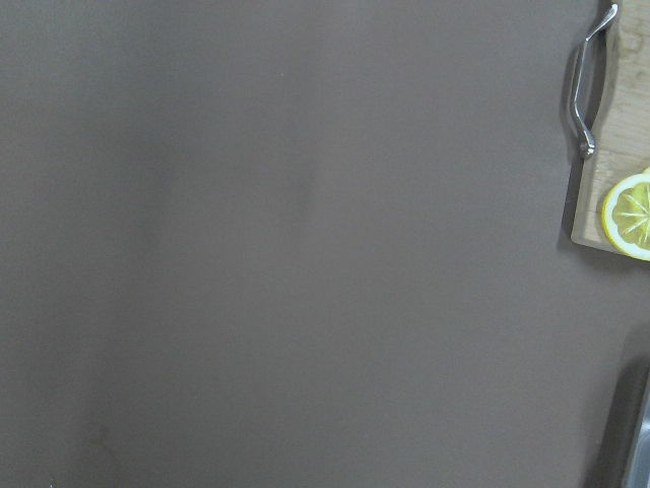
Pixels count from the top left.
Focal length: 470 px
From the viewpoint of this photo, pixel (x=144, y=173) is 0.330 m away.
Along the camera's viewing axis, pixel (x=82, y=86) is 0.336 m out.
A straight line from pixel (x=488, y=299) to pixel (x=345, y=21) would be 0.223 m long.
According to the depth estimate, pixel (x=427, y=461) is 0.312 m from the camera.
